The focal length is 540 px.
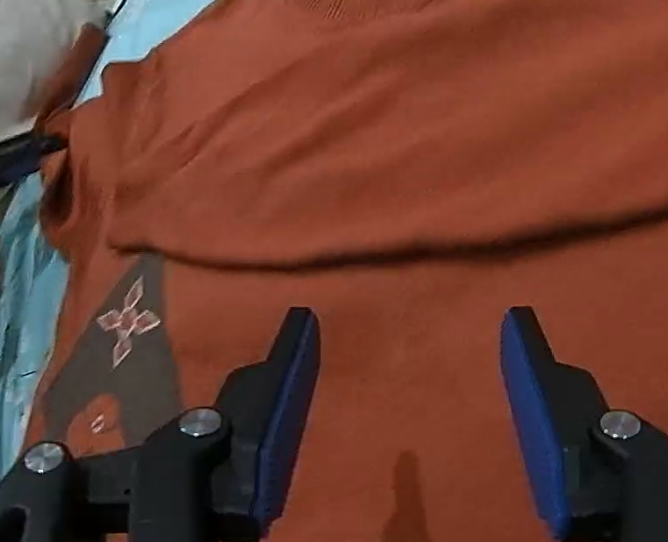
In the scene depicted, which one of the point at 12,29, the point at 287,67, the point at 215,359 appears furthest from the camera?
the point at 12,29

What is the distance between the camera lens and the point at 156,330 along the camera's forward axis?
0.289m

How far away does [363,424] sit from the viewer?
188mm

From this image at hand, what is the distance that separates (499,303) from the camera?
0.576 ft

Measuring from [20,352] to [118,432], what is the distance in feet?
0.722

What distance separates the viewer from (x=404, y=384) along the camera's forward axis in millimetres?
185

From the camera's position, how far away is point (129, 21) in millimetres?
562

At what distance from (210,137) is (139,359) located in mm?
146

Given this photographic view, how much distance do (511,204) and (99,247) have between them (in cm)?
30.0

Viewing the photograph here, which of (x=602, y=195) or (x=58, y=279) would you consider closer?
(x=602, y=195)

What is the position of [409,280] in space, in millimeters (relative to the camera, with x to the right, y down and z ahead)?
(29, 4, 205)

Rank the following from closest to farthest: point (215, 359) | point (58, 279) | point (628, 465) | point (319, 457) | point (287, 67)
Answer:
point (628, 465) < point (319, 457) < point (215, 359) < point (287, 67) < point (58, 279)

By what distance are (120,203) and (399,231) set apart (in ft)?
0.813

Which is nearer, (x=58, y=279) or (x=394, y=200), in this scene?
(x=394, y=200)

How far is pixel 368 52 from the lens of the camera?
0.906 ft

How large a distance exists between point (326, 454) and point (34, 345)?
33.4cm

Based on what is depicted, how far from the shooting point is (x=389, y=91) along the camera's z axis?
25.3 centimetres

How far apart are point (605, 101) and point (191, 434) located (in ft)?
0.579

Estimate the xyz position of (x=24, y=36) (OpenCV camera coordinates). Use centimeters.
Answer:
(-40.9, -27.7, 56.4)

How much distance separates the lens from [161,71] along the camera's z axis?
42.7 centimetres

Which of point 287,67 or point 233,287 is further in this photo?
point 287,67

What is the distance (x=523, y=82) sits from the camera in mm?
204

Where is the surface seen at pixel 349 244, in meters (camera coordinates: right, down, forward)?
(0.007, -0.011, 0.229)
